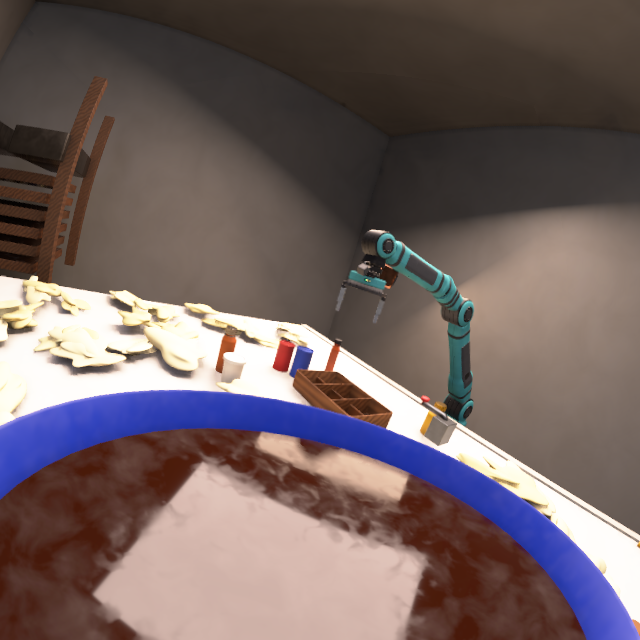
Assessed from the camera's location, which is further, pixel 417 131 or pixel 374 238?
pixel 417 131

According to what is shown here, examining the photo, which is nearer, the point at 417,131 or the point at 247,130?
the point at 247,130

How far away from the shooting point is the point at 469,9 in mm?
995

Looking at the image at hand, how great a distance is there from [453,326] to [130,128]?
2.661 m

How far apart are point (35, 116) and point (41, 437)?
2813mm

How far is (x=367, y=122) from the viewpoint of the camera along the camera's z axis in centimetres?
298.4

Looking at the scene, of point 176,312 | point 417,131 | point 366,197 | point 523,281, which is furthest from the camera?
point 366,197

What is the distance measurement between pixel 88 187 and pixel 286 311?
218.4cm

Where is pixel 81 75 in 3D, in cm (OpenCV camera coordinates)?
(-189.0, -193.8, 145.2)

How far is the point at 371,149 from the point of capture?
10.262ft

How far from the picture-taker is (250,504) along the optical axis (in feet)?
0.955

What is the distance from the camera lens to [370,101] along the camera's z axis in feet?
8.259

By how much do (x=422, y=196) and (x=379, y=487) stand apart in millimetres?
2892

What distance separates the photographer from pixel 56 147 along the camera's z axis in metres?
0.884

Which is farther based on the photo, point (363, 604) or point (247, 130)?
point (247, 130)

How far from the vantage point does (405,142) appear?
2.988 metres

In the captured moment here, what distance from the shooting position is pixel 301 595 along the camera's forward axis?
195mm

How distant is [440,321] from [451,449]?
1.829 meters

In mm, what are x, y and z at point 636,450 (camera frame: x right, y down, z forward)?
(1873, 772, 1081)

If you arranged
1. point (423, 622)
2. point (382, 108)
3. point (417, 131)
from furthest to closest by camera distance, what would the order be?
point (417, 131) → point (382, 108) → point (423, 622)

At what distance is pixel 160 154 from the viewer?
2.094 meters

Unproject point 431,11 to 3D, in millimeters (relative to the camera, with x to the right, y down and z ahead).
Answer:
(647, -1791, 1129)

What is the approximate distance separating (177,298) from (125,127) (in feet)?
5.084
